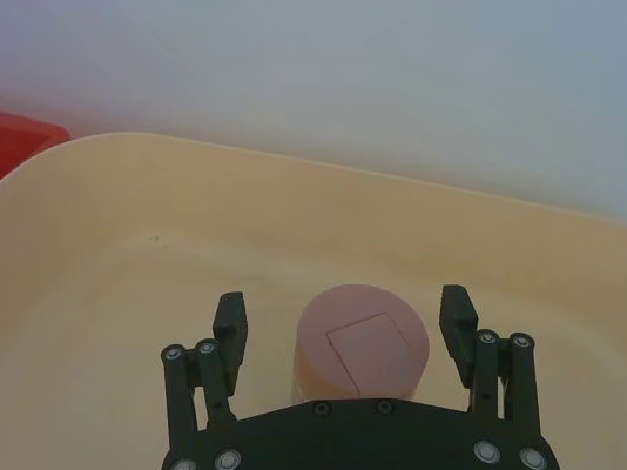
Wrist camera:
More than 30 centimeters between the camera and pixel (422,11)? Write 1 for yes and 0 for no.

0

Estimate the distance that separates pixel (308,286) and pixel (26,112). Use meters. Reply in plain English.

As the crow flies, pixel (308,286) to pixel (26,112) is 0.243 meters.

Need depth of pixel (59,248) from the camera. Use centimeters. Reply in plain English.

From the lens, pixel (59,248) is about 26.2 centimeters away.

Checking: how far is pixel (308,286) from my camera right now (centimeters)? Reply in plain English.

Relative to the camera, pixel (308,286) sits at a depth of 27.5 centimeters.

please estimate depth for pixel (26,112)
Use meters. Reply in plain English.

Relative to the camera, pixel (26,112) sits at a depth of 0.332 meters.

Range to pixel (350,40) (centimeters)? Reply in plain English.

Pixel (350,40) has a depth from the camera of 23.1 centimeters.

